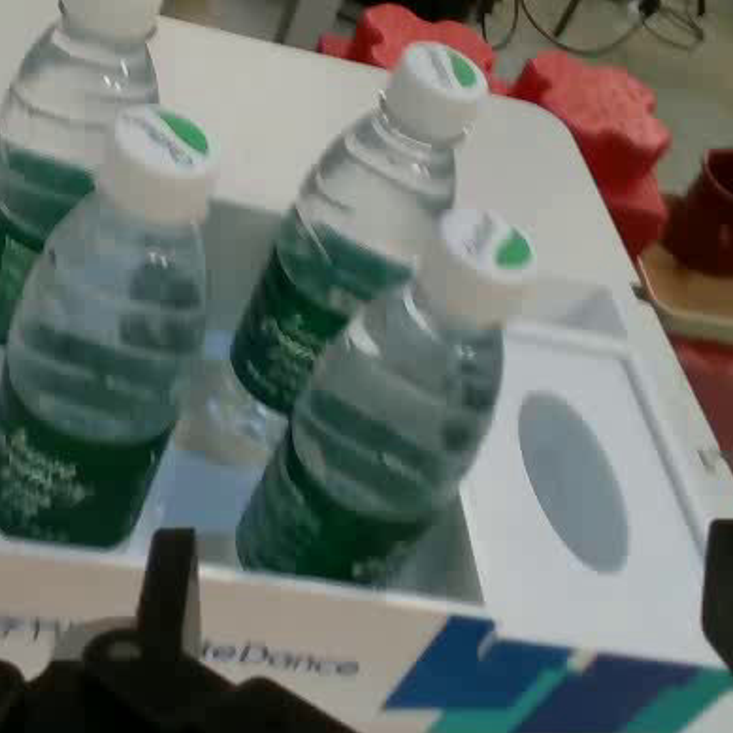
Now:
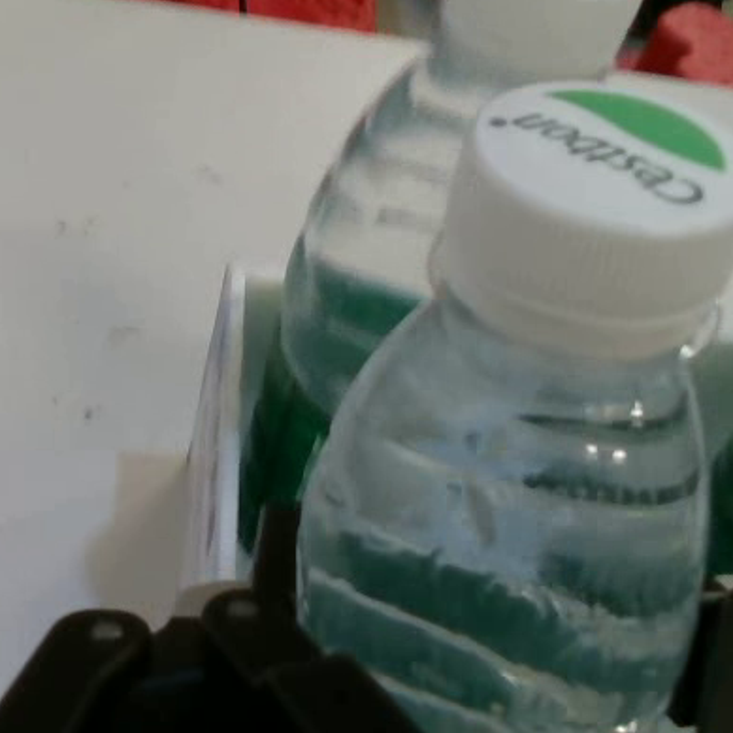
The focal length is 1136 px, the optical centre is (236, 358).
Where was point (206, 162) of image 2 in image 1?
out of view
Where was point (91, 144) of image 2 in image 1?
out of view
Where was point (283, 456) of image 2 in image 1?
out of view
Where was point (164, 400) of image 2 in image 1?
out of view
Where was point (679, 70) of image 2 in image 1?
[370, 54]
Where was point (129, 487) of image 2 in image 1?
out of view
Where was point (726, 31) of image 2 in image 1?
[409, 28]
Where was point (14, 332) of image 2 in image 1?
out of view
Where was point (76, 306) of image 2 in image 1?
out of view
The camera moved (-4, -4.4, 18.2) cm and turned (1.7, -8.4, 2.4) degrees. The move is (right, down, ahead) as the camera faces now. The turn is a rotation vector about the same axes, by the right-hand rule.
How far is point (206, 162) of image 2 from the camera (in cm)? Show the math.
Same point in image 1: out of view, so can't triangulate
Depth ≈ 45.3 cm
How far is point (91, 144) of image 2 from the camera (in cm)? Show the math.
Same point in image 1: out of view, so can't triangulate
Depth ≈ 45.0 cm
